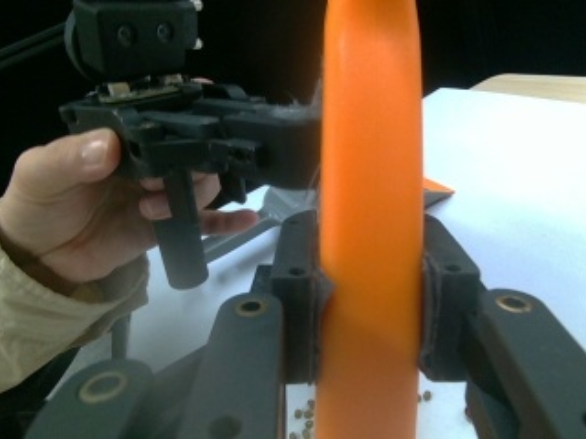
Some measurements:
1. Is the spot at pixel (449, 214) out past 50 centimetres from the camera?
nope
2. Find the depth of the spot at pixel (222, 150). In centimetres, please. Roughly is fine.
It's roughly 15 centimetres from the lens.
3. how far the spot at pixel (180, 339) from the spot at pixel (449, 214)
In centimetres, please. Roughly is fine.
About 25 centimetres, straight-line.
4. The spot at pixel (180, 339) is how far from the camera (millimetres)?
That's 345 millimetres.
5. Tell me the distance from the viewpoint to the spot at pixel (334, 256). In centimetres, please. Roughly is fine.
Its depth is about 8 centimetres.
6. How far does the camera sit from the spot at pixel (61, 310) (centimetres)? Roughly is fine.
Close to 25 centimetres.
